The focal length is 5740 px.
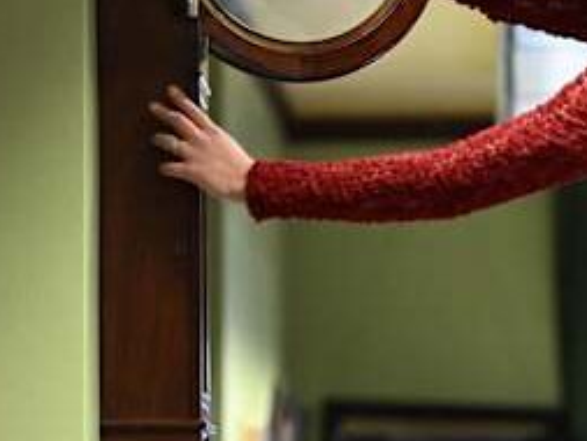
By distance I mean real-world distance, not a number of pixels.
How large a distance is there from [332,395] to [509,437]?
59cm

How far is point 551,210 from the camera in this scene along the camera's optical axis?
63.5 feet

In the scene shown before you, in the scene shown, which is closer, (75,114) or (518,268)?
(75,114)

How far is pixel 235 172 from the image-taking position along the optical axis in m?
5.52

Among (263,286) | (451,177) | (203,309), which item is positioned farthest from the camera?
(263,286)

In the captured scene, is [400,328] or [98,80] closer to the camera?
[98,80]

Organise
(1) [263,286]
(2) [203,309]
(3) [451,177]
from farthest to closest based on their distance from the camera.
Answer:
1. (1) [263,286]
2. (2) [203,309]
3. (3) [451,177]

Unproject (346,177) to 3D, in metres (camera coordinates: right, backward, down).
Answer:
(0.05, -5.22, -0.04)

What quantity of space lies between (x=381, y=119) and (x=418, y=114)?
0.15m

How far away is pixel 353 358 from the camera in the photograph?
18981 mm

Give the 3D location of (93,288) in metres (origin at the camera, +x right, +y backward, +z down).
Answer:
(-0.22, -6.22, 0.07)

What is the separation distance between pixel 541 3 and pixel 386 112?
1237 centimetres

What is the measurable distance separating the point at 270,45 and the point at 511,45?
7.63 metres

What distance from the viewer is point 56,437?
6.23 meters

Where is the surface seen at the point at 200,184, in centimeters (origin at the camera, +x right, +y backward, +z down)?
(-9, -568, -4)

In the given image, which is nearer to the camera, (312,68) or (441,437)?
(312,68)

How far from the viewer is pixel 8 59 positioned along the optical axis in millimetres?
6290

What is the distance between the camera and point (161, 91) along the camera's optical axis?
617 centimetres

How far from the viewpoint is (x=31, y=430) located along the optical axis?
6.23m

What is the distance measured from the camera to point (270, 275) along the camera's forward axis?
17.4 meters

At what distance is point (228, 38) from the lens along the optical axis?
20.9ft

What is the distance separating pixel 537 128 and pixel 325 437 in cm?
1322

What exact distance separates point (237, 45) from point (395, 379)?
495 inches
